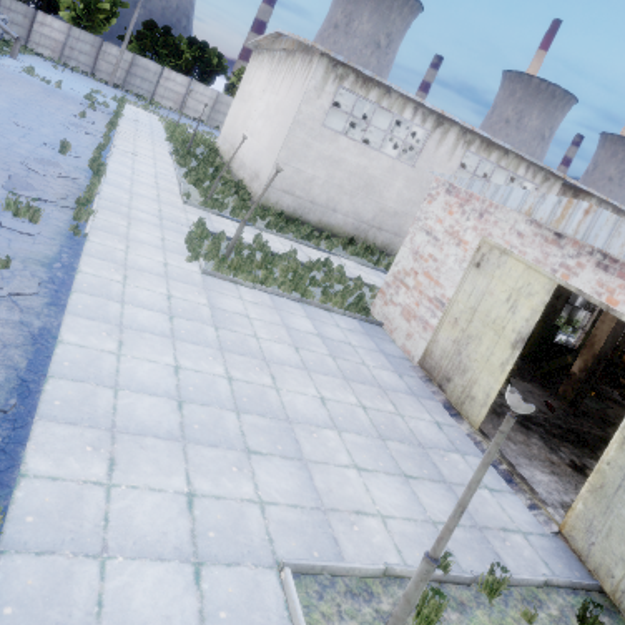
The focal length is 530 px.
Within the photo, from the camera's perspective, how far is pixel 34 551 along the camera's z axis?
19.0 ft

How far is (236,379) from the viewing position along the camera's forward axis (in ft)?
34.0

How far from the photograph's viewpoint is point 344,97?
39.8 m

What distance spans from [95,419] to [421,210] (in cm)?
1196

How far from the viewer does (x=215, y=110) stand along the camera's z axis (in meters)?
53.2

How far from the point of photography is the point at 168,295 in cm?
1240

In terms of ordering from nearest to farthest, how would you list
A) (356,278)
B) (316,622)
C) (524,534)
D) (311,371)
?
(316,622) < (524,534) < (311,371) < (356,278)

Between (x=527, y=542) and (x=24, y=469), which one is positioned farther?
(x=527, y=542)

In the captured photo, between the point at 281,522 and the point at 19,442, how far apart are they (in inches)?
135

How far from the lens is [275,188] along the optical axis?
987 inches

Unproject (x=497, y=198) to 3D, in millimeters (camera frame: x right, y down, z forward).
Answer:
(4788, -2977, 13248)

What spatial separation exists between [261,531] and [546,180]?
92.3 feet

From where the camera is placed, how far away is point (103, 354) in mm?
9222

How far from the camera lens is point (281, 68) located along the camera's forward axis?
28.1m

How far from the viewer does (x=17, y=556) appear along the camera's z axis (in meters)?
5.66

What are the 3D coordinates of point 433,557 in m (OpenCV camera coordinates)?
(1.28, 2.50, 6.00)

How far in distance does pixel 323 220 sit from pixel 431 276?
12.1 metres

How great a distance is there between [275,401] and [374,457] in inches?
80.8

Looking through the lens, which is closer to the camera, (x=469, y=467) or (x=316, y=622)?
(x=316, y=622)

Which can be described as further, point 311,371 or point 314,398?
point 311,371

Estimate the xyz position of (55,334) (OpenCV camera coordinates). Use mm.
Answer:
(-4240, 295, 9130)

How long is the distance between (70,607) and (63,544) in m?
0.69

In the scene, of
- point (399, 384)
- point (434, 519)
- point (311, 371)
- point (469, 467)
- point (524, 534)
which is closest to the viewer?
point (434, 519)
